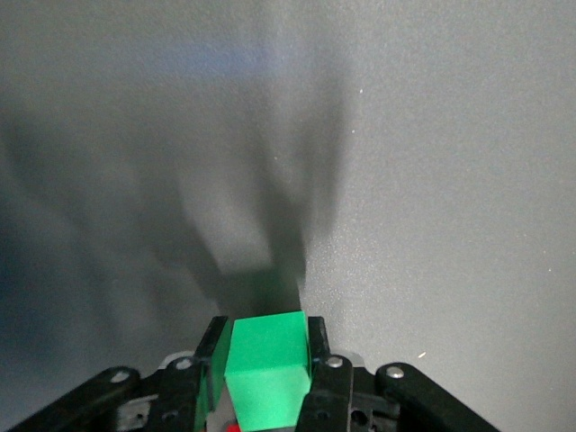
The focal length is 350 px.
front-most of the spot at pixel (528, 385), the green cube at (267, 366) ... The green cube at (267, 366)
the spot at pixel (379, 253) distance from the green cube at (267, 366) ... 74 mm
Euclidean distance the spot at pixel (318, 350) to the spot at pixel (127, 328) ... 111 mm
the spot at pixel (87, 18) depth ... 125 mm
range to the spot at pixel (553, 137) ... 150 mm
